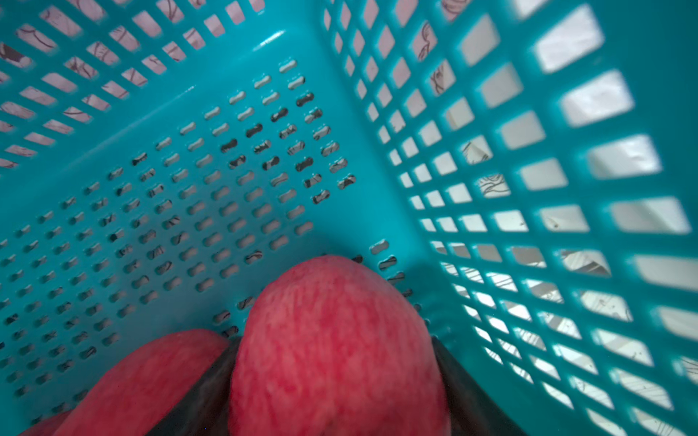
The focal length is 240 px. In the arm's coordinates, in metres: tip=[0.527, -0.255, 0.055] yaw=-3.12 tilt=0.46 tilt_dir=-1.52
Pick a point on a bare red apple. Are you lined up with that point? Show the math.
Bare red apple: at (328, 380)
Spot straight below the gripper: (338, 315)
Offset right in the picture ≈ -0.002 m
Offset up in the picture ≈ 0.013 m, ignoring height (the point only appears below the landing spot because of the viewpoint)
Picture right, in the arm's axes = (cos(yaw), sin(yaw)) = (cos(-3.12), sin(-3.12)) = (-1.000, -0.022)
Picture up, in the arm's axes = (-sin(yaw), cos(yaw)) = (0.022, -1.000)
Move = offset right × picture right + offset up × picture up = -0.002 × (-1.000, -0.022) + 0.013 × (0.022, -1.000) = (0.002, -0.013) m
Target = tip + move = (0.527, -0.255) + (0.002, -0.013) = (0.529, -0.268) m
Length of the move = √(0.002² + (-0.013)²) = 0.013 m
Lined up (within 0.02 m)? 0.013 < 0.02, so yes
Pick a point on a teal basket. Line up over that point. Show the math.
Teal basket: at (212, 76)
Spot straight below the gripper: (338, 315)
Offset right in the picture ≈ -0.064 m
Offset up in the picture ≈ 0.116 m
Picture right, in the arm's axes = (cos(yaw), sin(yaw)) = (cos(-3.12), sin(-3.12)) = (-1.000, -0.022)
Picture up, in the arm's axes = (-sin(yaw), cos(yaw)) = (0.022, -1.000)
Move = offset right × picture right + offset up × picture up = -0.064 × (-1.000, -0.022) + 0.116 × (0.022, -1.000) = (0.067, -0.115) m
Target = tip + move = (0.527, -0.255) + (0.067, -0.115) = (0.594, -0.370) m
Length of the move = √(0.067² + (-0.115)²) = 0.133 m
Lined up before the move (within 0.02 m)? 0.133 ≥ 0.02, so no
